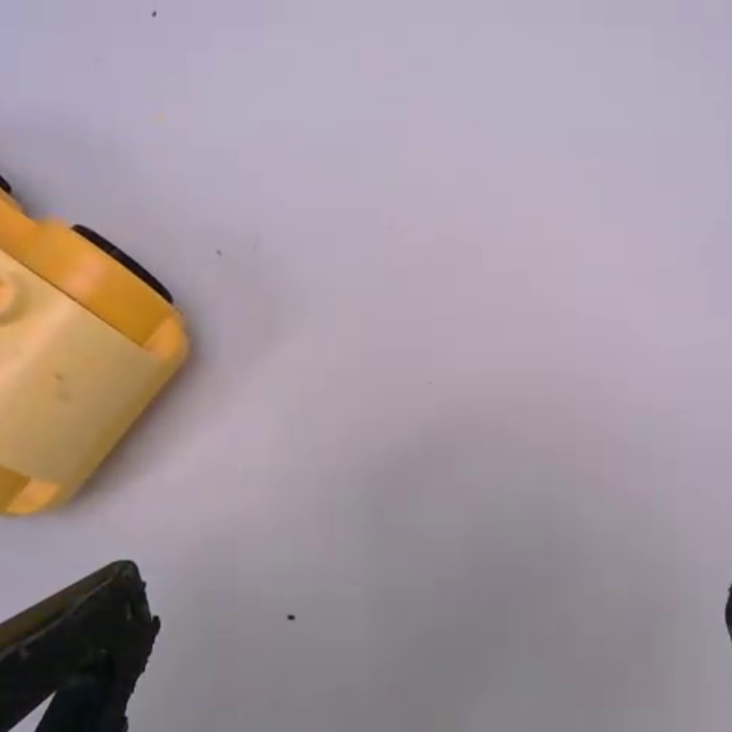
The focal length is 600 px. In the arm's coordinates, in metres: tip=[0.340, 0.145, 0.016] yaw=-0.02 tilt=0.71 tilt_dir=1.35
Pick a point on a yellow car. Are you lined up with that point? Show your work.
Yellow car: at (64, 336)
Spot straight below the gripper: (402, 567)
Offset right in the image ≈ -0.070 m
Offset up in the image ≈ 0.047 m
Image right, in the arm's axes = (cos(yaw), sin(yaw)) = (cos(-0.02), sin(-0.02)) = (1.000, -0.020)
Image up, in the arm's axes = (-sin(yaw), cos(yaw)) = (0.020, 1.000)
Move = offset right × image right + offset up × image up = -0.070 × (1.000, -0.020) + 0.047 × (0.020, 1.000) = (-0.069, 0.048) m
New position = tip + move = (0.340, 0.145) + (-0.069, 0.048) = (0.271, 0.193) m
Length of the move = √((-0.069)² + 0.048²) = 0.084 m
Lined up (within 0.02 m)? 0.084 ≥ 0.02, so no
